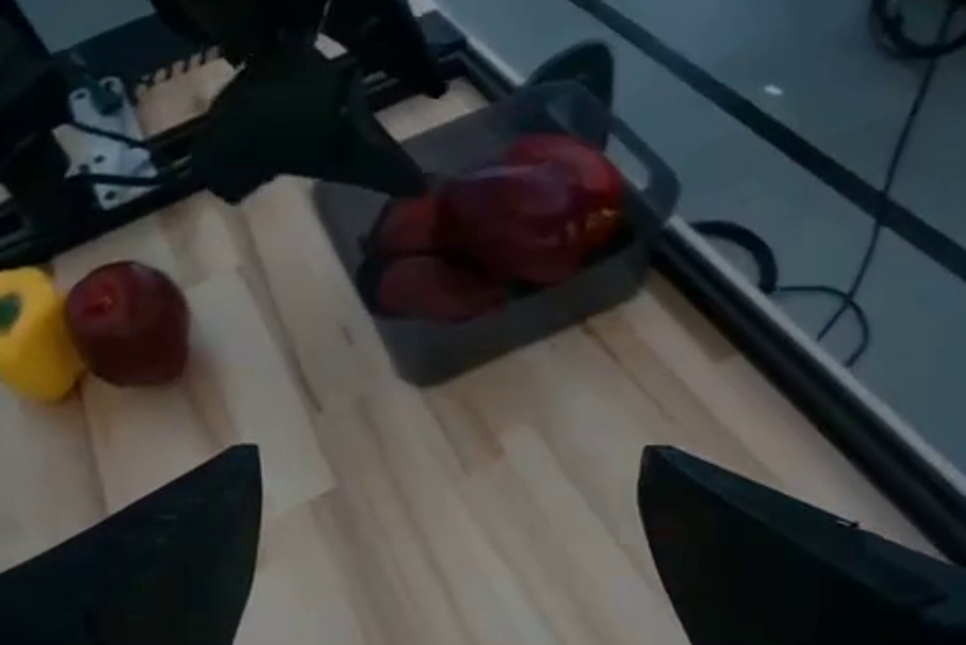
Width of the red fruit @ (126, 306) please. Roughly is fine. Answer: Around 7cm, I'd say.
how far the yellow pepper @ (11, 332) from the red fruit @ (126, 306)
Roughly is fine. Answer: The distance is about 8cm.
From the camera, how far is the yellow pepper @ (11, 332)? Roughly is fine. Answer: Roughly 42cm.
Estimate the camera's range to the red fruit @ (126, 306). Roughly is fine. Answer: I'd say 40cm.
